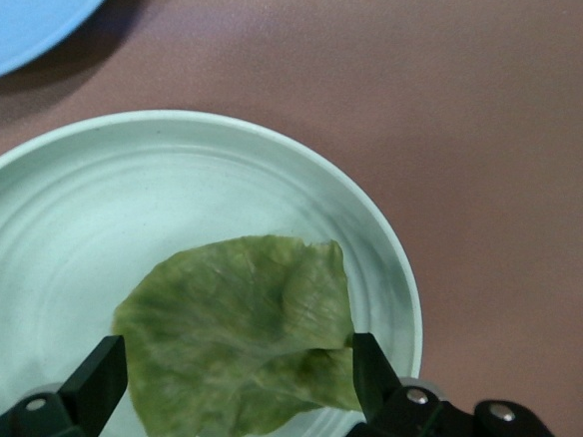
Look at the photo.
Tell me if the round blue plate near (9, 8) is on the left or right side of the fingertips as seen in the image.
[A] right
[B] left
[B] left
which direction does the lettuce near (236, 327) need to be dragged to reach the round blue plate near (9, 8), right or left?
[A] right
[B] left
[B] left
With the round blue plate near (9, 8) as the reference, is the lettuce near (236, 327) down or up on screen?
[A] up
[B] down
[B] down
